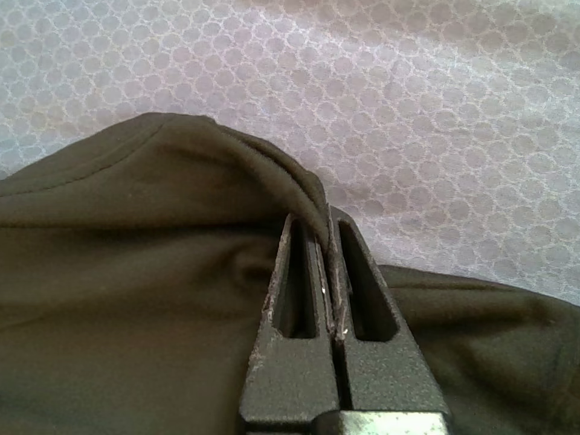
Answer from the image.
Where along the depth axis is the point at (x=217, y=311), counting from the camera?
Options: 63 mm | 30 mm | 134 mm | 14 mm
134 mm
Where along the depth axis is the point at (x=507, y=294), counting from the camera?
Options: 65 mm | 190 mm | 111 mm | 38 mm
111 mm
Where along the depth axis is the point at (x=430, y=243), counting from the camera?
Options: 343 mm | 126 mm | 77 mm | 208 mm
126 mm
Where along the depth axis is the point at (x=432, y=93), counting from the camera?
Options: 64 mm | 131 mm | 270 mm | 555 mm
131 mm
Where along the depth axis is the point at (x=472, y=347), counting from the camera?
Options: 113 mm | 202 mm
113 mm
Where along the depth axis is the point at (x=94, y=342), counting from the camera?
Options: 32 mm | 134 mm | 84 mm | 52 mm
134 mm
